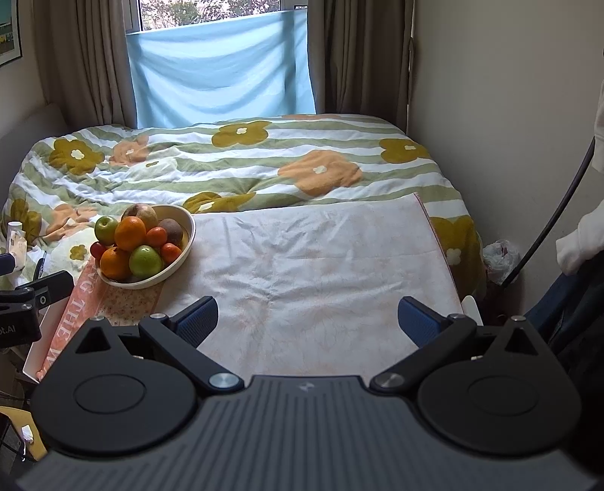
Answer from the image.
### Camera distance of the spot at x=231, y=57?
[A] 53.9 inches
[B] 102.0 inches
[A] 53.9 inches

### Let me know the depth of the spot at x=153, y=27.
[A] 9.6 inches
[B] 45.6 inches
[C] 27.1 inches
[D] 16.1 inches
[B] 45.6 inches

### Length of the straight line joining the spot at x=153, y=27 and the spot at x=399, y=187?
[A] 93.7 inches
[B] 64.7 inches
[B] 64.7 inches

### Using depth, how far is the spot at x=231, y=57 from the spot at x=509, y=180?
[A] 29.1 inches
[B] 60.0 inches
[B] 60.0 inches

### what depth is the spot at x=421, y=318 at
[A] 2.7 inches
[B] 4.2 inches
[B] 4.2 inches

